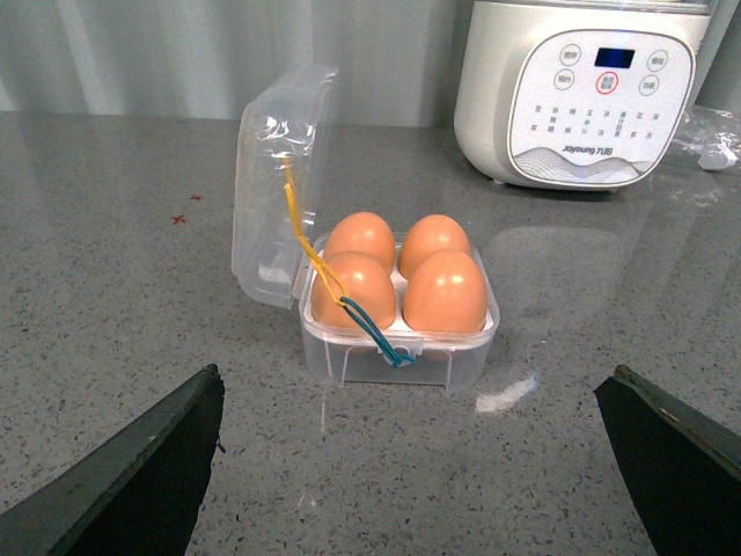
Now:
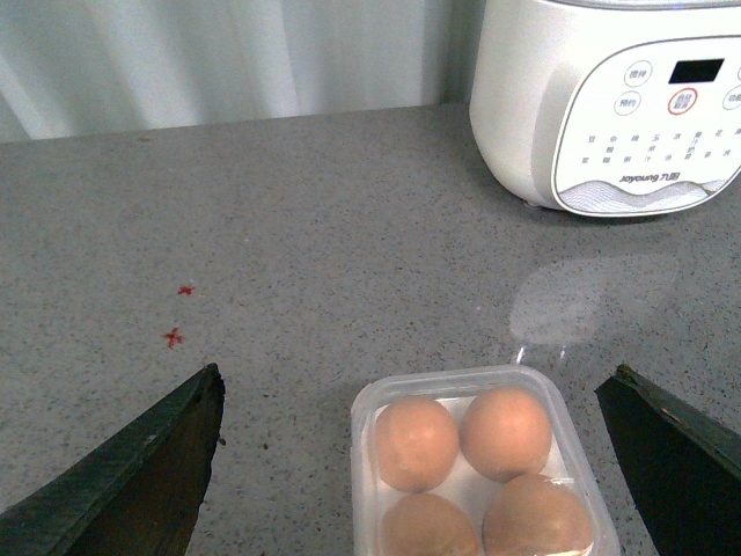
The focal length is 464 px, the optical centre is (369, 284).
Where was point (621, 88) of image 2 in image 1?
[558, 66]
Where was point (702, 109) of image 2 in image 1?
[623, 92]
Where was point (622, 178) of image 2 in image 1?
[565, 148]
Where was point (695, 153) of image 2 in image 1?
[622, 131]
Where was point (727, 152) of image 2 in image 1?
[649, 134]
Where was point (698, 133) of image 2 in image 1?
[623, 113]
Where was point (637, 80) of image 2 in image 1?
[570, 60]
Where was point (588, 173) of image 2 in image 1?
[537, 139]
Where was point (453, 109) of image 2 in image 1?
[443, 131]
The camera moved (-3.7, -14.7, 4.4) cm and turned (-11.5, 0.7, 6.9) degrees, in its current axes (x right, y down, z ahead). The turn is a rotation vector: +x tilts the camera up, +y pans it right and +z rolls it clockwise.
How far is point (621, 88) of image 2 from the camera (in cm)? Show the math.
Match in image 1: (558, 66)
Lens distortion: small
Without the rotation = (558, 66) rotated by (11.5, -0.7, -6.9) degrees = (539, -85)
Shift in y = -85 - 88 = -173 px
Pixels from centre = -85 - 284 = -369 px
Depth = (focal length · move down - pixels from centre · move ahead) / shift = (464 · (-14.7) - (-369) · 4.4) / (-173) = (-6820.8 - (-1623.6)) / (-173) = -5197.2 / (-173) = 30.0 cm
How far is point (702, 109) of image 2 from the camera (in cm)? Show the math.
Match in image 1: (623, 92)
Lens distortion: small
Without the rotation = (623, 92) rotated by (11.5, -0.7, -6.9) degrees = (612, -61)
Shift in y = -61 - 109 = -170 px
Pixels from centre = -61 - 284 = -345 px
Depth = (focal length · move down - pixels from centre · move ahead) / shift = (464 · (-14.7) - (-345) · 4.4) / (-170) = (-6820.8 - (-1518)) / (-170) = -5302.8 / (-170) = 31.2 cm
